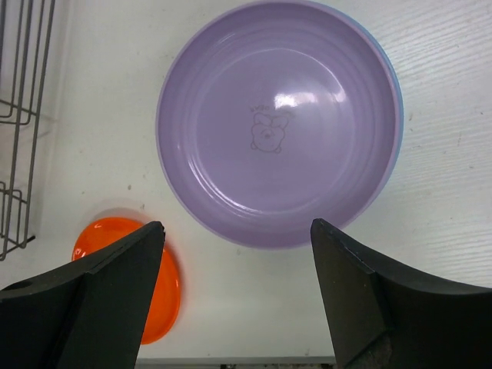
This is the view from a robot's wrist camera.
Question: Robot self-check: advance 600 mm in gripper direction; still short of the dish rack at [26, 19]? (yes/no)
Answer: No.

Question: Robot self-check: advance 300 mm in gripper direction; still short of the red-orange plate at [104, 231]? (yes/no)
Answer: No.

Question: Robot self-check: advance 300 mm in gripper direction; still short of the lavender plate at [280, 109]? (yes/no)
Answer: No.

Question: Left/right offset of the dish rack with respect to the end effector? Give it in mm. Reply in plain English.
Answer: Centering the tool tip on the dish rack calls for a sideways translation of 247 mm to the left.

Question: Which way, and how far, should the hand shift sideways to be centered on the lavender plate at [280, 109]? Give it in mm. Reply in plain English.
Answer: The off-center distance of the lavender plate at [280, 109] from the gripper centerline is 34 mm to the right.

